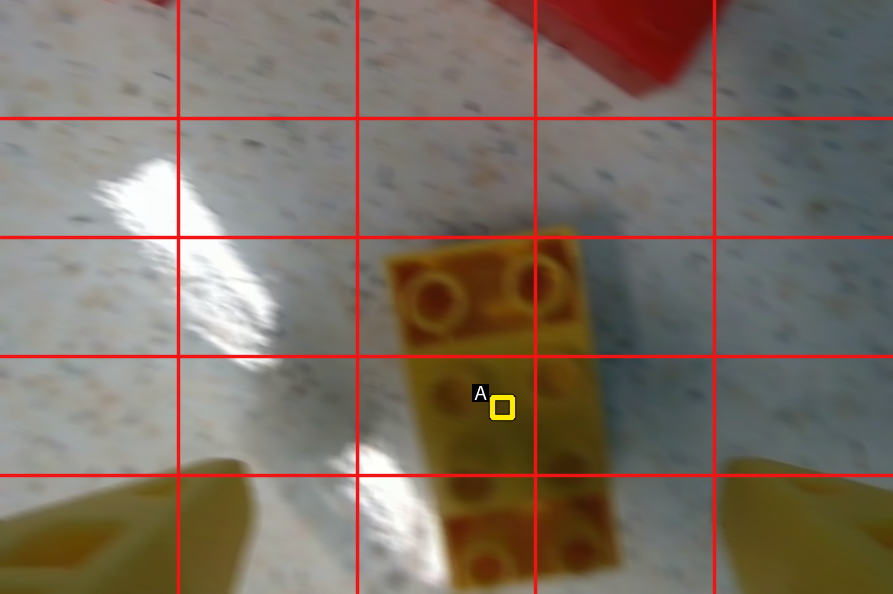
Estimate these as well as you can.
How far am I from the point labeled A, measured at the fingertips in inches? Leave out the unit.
0.5
